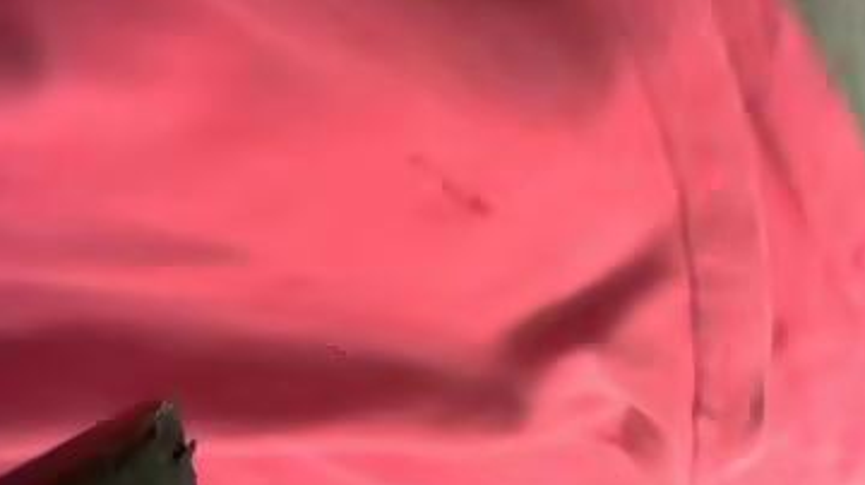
(1) From the wrist camera's point of view, how high or low is the red cloth at (325, 133) relative to the gripper's aim, in inches?
Solution: up 0.6 in
(2) Do I correct left or right to get aligned with the red cloth at (325, 133)?
Solution: left
(3) Going 2 in along the direction the fingers point: short of the red cloth at (325, 133) still? Write 1 for yes and 0 for no.
Solution: 1
